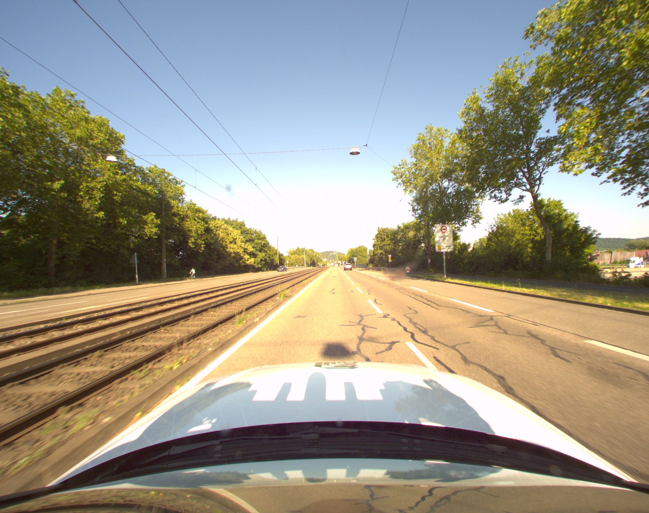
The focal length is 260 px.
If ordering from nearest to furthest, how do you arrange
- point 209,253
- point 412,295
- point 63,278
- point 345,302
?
point 345,302 → point 412,295 → point 63,278 → point 209,253

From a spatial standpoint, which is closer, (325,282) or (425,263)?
(325,282)

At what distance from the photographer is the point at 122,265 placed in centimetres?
3077

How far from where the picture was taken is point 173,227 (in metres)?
37.6

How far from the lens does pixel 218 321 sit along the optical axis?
7783mm

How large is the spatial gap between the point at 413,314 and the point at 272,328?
4.16m

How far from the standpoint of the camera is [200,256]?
4334 centimetres

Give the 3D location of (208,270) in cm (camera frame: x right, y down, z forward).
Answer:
(-2195, 271, 5014)

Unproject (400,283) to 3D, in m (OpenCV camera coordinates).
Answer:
(5.59, 2.00, 19.03)

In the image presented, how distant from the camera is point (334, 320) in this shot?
23.6 ft

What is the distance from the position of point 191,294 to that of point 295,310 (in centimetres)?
948

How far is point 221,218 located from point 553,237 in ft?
223

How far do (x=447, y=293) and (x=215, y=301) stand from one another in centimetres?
1064

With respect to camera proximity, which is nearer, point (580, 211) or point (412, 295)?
point (412, 295)

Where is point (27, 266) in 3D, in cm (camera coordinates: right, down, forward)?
(-2508, 86, 2297)

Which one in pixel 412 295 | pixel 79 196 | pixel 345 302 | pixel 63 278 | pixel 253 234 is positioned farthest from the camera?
pixel 253 234

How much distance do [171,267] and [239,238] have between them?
2280 centimetres

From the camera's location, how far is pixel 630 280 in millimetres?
13501

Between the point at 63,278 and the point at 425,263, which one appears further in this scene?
the point at 425,263

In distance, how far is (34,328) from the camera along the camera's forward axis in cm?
753

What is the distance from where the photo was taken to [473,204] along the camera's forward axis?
100ft

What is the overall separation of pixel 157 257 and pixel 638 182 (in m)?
44.1

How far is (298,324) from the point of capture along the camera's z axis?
678cm
